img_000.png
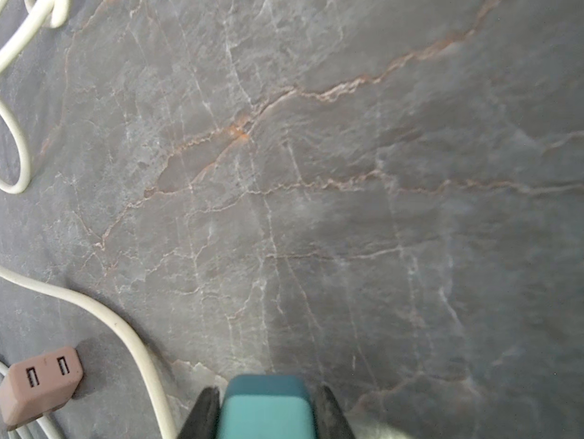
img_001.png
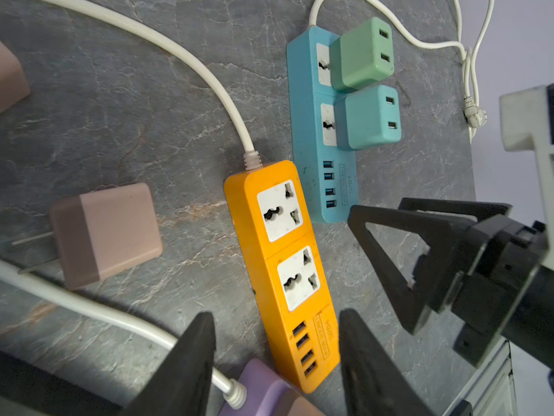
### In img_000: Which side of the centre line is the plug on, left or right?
left

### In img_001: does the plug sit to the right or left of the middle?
right

